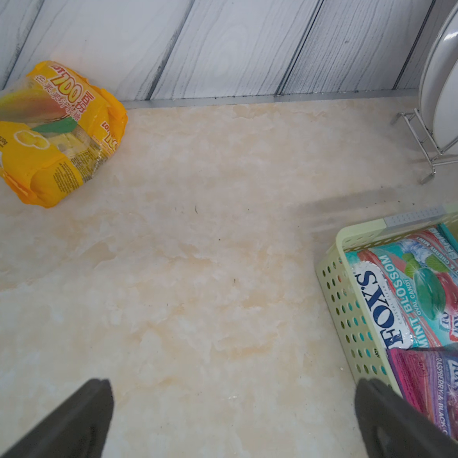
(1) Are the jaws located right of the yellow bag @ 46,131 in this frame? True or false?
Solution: true
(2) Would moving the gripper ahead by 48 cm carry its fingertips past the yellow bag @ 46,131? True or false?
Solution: true
